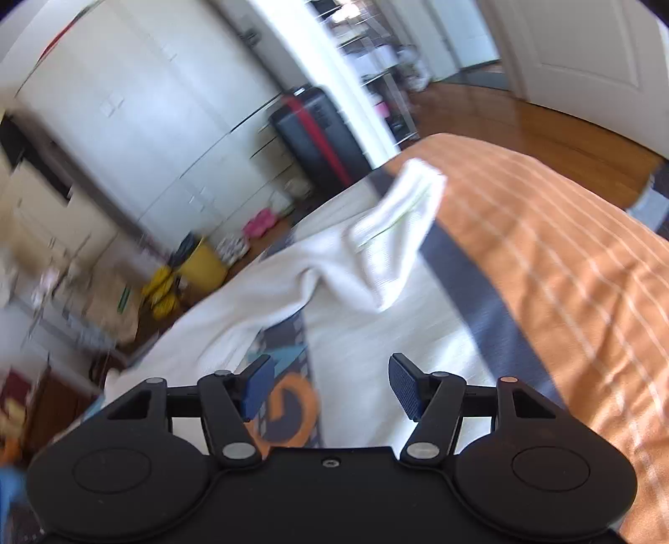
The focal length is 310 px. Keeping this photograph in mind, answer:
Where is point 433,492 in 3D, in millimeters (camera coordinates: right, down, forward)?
(19, 36, 45)

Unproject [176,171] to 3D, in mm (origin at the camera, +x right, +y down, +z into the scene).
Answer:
(-820, -639, 1431)

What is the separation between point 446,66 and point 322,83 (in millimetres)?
1580

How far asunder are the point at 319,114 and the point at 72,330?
6.564 feet

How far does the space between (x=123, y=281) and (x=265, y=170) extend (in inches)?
40.34

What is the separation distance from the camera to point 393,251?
0.878 ft

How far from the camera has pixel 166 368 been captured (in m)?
0.378

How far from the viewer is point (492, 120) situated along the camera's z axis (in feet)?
3.827

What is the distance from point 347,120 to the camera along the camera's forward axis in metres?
0.879

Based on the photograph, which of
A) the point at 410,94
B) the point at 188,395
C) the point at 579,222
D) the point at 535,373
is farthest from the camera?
the point at 410,94

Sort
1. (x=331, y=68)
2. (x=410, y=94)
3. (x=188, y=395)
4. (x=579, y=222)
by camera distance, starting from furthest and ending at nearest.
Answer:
(x=410, y=94), (x=331, y=68), (x=579, y=222), (x=188, y=395)

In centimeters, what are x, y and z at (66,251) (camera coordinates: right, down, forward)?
(-167.3, -25.2, 143.1)

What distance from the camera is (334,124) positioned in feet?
2.834

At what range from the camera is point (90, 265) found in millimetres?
1547

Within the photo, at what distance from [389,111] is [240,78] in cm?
80.4

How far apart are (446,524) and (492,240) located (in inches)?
8.84

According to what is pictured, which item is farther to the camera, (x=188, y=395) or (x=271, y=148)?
(x=271, y=148)

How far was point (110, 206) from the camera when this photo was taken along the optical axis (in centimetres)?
143.0

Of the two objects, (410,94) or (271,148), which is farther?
(410,94)

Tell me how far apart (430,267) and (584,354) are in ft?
0.449

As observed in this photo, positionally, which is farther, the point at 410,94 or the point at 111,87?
the point at 410,94

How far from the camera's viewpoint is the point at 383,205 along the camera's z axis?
0.297 metres

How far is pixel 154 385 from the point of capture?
0.080 meters
